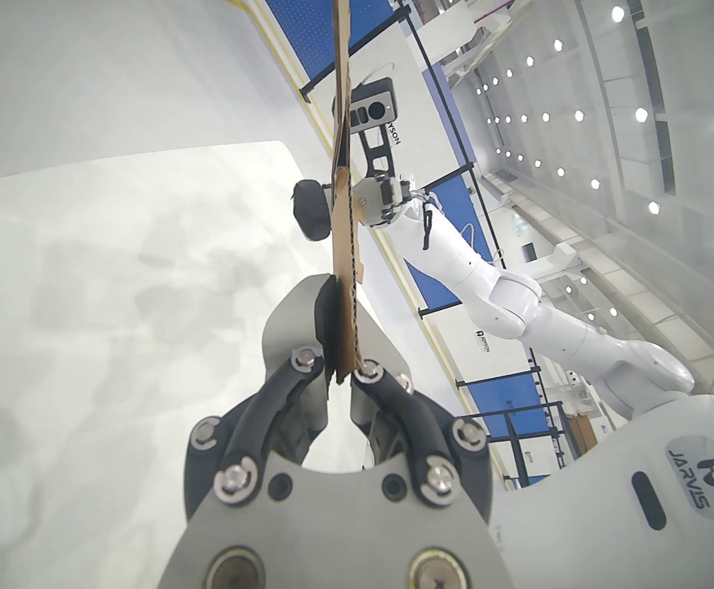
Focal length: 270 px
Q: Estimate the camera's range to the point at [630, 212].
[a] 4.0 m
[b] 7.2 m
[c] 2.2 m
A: a
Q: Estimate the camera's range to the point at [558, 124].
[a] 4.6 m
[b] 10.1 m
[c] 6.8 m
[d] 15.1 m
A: a
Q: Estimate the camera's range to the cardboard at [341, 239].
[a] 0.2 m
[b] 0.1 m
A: b
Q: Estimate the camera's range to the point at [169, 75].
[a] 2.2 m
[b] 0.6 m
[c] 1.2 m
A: c
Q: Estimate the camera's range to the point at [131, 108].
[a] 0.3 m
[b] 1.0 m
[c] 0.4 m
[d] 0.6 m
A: b
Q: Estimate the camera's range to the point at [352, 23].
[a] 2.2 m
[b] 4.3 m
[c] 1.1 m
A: a
